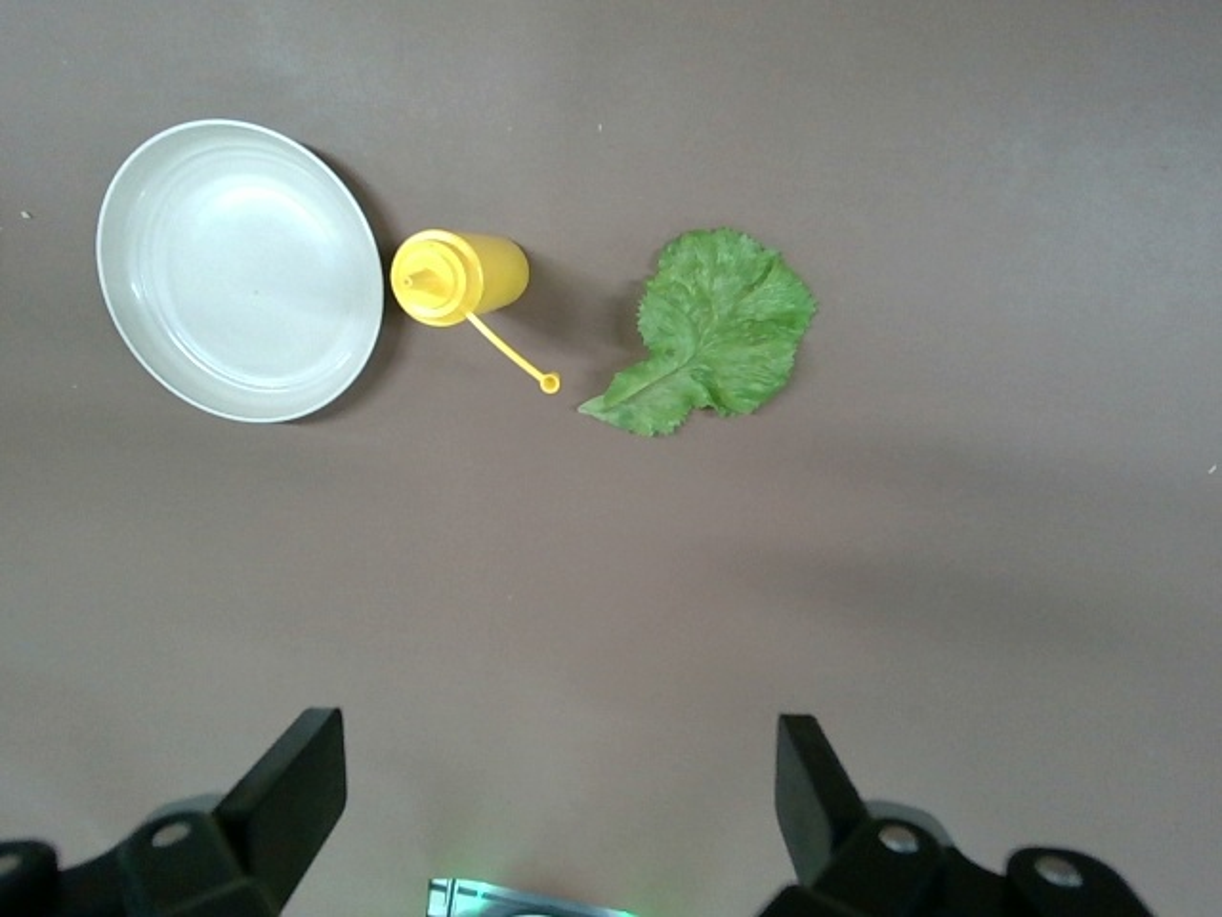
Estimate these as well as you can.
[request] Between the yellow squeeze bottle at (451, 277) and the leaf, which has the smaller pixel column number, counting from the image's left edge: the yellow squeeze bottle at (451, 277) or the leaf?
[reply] the yellow squeeze bottle
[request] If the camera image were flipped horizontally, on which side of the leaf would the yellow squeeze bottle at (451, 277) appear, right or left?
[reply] right
